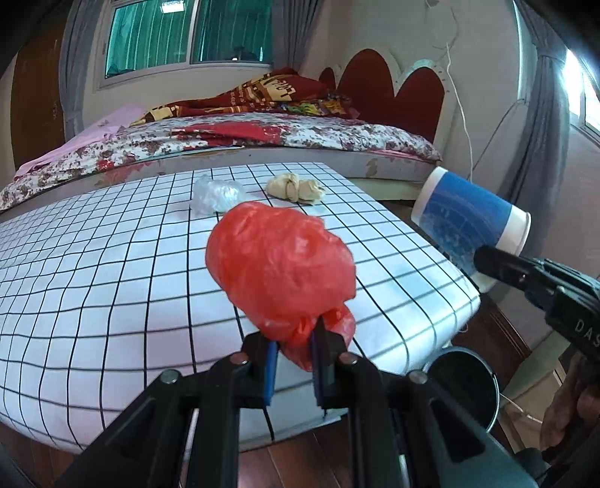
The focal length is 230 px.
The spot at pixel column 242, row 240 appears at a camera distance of 86 millimetres.
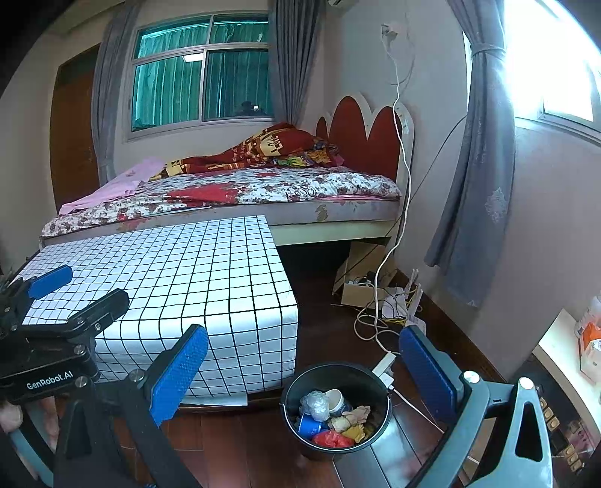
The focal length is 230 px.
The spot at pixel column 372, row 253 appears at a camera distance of 1197 millimetres.
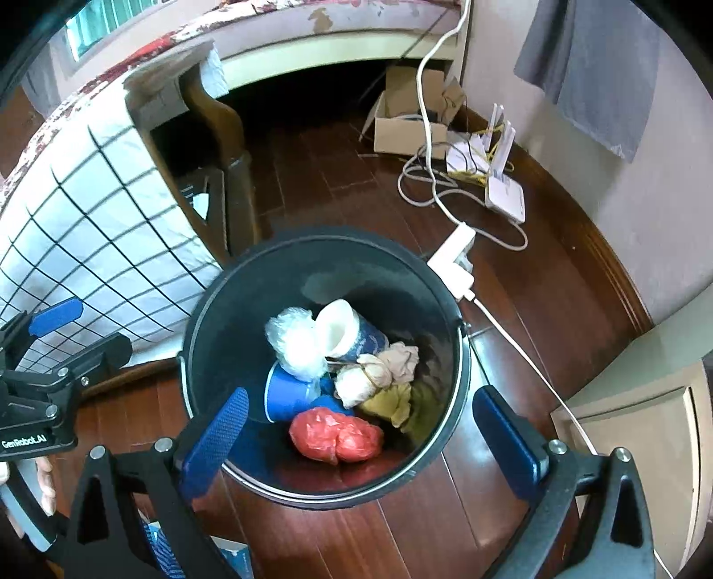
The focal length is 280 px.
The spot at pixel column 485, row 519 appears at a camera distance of 310 millimetres.
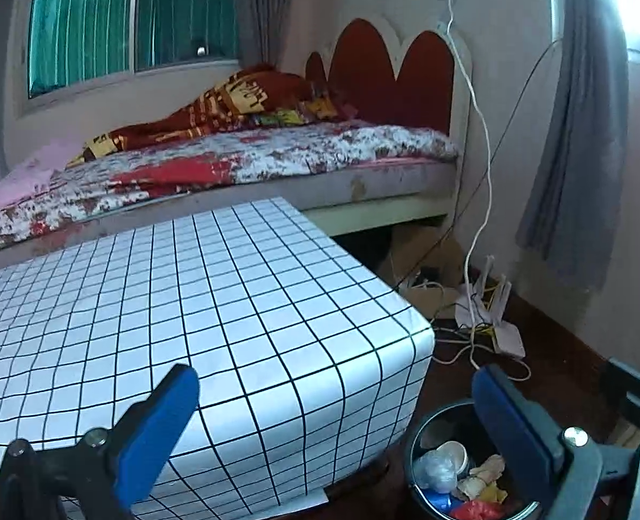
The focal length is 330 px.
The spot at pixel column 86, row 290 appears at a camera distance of 437 millimetres.
